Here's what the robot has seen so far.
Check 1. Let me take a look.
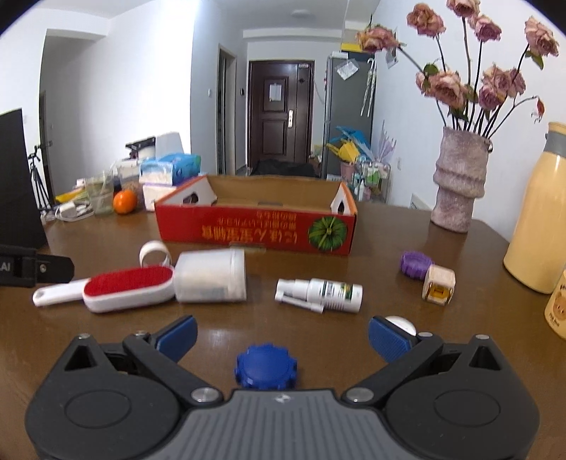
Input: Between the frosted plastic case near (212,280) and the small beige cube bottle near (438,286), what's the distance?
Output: approximately 27.5 cm
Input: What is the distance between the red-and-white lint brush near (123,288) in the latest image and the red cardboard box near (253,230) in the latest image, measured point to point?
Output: approximately 20.8 cm
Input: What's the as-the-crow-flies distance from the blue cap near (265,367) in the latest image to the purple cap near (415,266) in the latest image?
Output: approximately 27.0 cm
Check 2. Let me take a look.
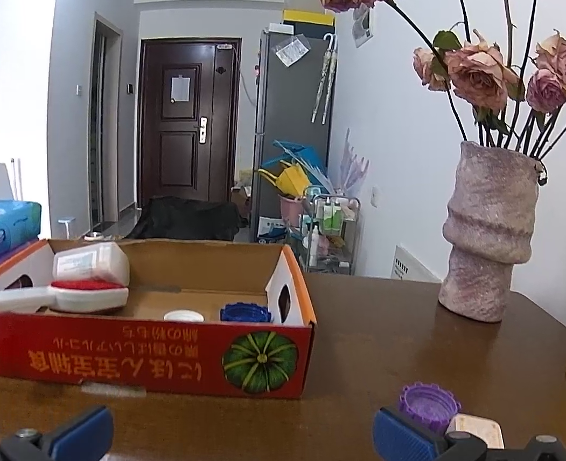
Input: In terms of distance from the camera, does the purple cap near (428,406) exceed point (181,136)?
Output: no
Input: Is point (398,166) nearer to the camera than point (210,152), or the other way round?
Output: point (398,166)
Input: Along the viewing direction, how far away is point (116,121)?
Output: approximately 377.4 cm
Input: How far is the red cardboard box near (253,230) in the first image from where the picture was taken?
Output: approximately 39.7 cm
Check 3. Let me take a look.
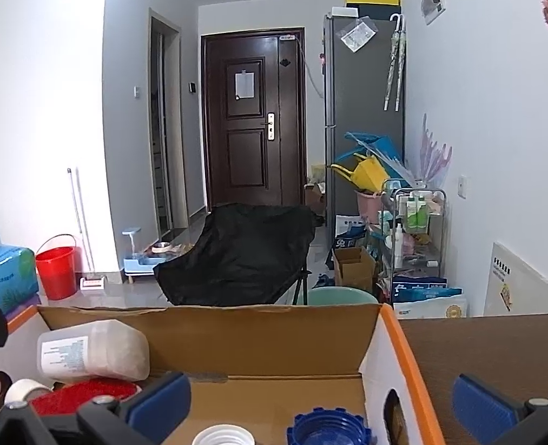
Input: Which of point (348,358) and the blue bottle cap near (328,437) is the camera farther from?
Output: point (348,358)
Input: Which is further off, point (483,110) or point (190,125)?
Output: point (190,125)
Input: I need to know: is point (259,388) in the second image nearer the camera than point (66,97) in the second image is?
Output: yes
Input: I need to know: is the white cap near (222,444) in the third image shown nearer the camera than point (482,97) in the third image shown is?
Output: yes
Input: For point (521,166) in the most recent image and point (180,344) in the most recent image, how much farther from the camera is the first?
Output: approximately 71.0 cm
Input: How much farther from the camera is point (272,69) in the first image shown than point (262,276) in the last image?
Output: 231.2 cm
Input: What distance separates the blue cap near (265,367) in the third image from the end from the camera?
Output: approximately 18.1 cm
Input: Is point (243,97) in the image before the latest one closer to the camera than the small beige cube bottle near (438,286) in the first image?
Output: no
